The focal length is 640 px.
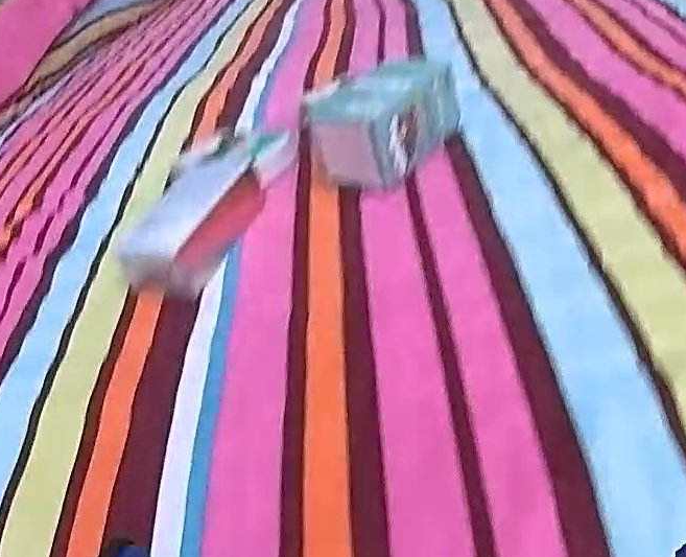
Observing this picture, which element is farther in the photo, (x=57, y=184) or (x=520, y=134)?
(x=57, y=184)

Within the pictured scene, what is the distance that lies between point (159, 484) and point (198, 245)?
136 mm

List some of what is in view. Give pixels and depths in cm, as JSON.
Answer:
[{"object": "white box", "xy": [206, 211], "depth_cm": 33.3}, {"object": "teal box", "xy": [388, 135], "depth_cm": 33.5}]

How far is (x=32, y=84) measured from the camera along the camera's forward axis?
831 mm

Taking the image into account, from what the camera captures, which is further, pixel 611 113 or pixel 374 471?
pixel 611 113

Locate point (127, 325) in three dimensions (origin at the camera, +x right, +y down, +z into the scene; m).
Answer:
(-0.114, 0.022, 0.324)

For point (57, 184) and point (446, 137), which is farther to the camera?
point (57, 184)

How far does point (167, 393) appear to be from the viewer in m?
0.274

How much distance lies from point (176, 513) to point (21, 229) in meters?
0.346

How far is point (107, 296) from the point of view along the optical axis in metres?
0.353

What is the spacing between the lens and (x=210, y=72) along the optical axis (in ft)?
2.106

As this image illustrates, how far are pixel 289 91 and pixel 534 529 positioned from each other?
0.434 m

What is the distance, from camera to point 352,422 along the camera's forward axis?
9.19 inches

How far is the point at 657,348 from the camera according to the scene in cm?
22.0

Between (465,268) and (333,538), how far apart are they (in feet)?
0.461

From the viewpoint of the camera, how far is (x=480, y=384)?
23.1 centimetres

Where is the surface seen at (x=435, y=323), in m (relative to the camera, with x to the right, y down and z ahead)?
(0.038, 0.018, 0.263)

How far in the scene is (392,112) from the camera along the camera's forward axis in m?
0.332
